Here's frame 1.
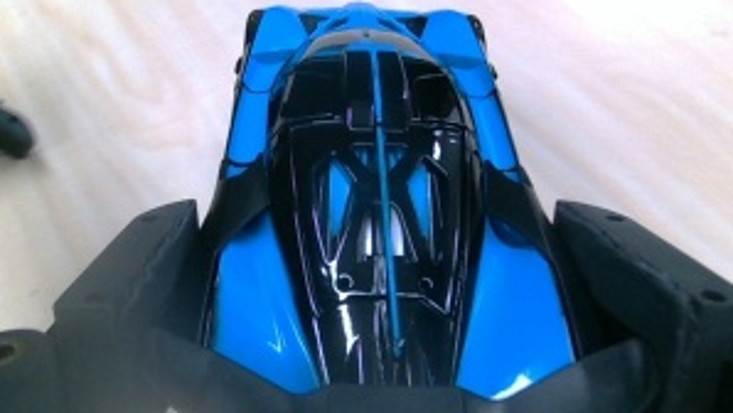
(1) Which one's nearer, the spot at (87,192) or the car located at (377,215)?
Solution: the car located at (377,215)
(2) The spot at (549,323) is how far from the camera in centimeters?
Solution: ~7.5 cm
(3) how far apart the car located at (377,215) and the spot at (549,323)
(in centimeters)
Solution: ~2.8 cm
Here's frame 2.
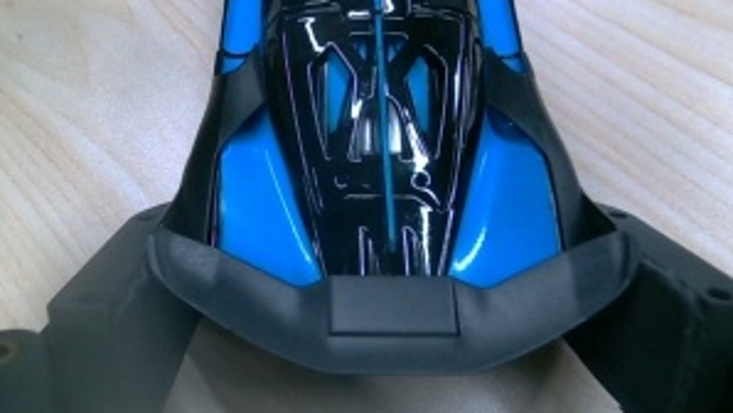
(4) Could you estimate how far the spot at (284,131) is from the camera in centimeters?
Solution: ~8.0 cm
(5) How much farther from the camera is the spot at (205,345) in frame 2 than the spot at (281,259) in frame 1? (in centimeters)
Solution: 2.1 cm
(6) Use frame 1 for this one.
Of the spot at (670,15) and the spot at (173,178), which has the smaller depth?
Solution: the spot at (173,178)
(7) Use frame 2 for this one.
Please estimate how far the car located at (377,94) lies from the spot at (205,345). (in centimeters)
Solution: ~5.7 cm
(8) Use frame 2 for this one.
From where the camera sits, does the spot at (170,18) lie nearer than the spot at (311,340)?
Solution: no
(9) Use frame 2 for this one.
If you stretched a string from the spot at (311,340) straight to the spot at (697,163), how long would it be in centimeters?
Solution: ~10.8 cm
